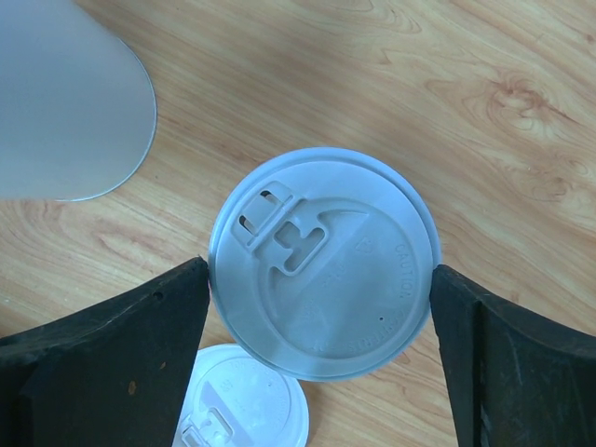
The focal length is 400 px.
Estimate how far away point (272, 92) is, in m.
0.241
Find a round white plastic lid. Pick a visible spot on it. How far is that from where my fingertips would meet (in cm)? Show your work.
Where the fingertips would meet: pixel (318, 269), depth: about 14.9 cm
Round white plastic lid: pixel (326, 244), depth: about 14.1 cm
Forward = object depth - fingertip depth = 14.1 - 14.9 = -0.8 cm
Right of the fingertips: about 0.3 cm
Down from the fingertips: about -1.0 cm
Total distance = sqrt(forward^2 + right^2 + down^2) = sqrt((-0.8)^2 + 0.3^2 + (-1.0)^2) = 1.3 cm
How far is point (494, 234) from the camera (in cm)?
25.0
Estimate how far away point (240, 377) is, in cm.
24.1
